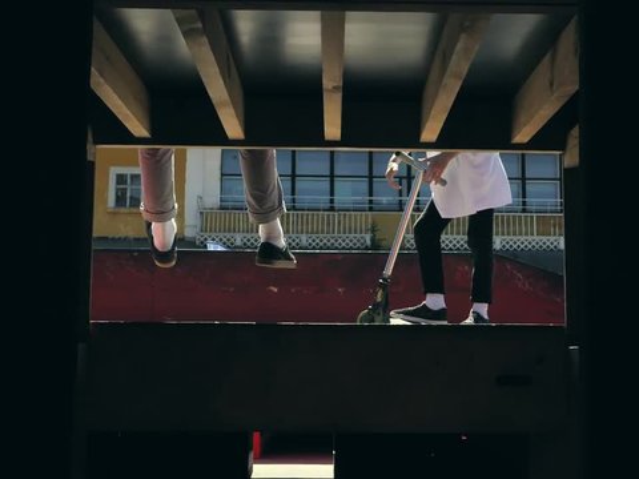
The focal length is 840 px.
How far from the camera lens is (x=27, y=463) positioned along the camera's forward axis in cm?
158

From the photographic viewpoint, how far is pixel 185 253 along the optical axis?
6852 millimetres

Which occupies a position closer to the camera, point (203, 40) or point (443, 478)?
point (203, 40)

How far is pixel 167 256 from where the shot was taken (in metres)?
5.62

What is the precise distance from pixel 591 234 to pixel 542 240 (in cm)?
2518

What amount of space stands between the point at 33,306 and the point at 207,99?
92.8 inches

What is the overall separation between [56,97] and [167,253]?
398 centimetres

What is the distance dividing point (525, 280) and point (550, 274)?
217mm

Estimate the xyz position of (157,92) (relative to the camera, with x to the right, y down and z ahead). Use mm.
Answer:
(-726, -662, 3835)

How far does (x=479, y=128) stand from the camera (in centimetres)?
386

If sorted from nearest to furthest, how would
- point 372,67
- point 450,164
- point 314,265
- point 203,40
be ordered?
point 203,40 → point 372,67 → point 450,164 → point 314,265

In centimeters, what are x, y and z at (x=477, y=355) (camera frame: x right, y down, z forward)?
(57, 42, 303)

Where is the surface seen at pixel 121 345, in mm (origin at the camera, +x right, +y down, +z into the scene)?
(-714, 383, 3091)

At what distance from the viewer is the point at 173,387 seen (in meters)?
3.06

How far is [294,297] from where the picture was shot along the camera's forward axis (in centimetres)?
683

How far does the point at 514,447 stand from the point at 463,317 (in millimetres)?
3701

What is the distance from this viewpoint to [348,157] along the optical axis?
2691cm

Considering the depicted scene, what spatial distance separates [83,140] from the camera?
5.51 feet

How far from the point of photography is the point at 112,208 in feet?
82.8

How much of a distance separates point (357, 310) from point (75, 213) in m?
5.22

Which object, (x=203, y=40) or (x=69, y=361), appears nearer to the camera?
(x=69, y=361)

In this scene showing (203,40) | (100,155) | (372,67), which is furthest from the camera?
(100,155)
